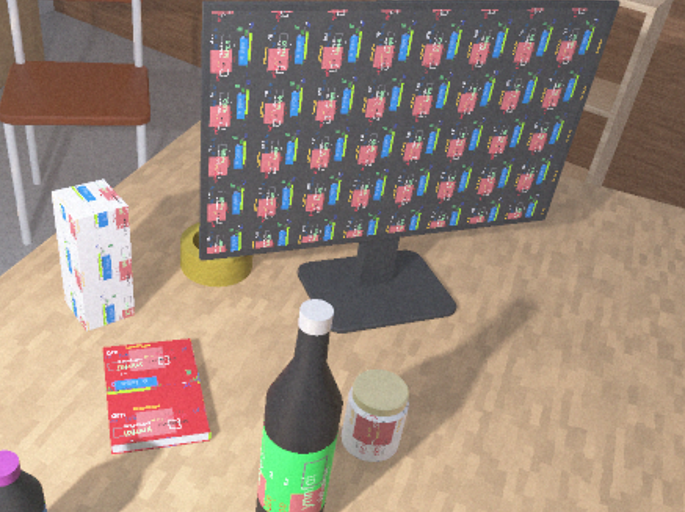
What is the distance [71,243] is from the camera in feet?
3.197

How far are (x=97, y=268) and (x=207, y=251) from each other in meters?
0.146

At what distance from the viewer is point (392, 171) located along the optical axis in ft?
3.492

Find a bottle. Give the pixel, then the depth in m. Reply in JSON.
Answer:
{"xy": [300, 434], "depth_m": 0.710}

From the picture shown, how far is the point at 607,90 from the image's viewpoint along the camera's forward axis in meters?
2.022

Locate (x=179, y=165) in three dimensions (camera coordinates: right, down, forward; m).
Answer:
(-0.310, -0.173, 1.441)

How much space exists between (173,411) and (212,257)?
0.223 m

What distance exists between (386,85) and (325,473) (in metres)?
0.495

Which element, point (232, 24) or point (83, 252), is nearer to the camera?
point (232, 24)

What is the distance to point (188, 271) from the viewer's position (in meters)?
1.157

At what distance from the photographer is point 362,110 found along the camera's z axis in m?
0.988

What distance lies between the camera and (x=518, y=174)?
3.792 ft

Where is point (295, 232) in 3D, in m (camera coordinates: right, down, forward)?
(-0.066, -0.033, 1.065)

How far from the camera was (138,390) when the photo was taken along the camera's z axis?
943mm

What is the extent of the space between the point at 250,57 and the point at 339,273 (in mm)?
424

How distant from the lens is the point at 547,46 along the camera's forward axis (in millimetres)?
1036
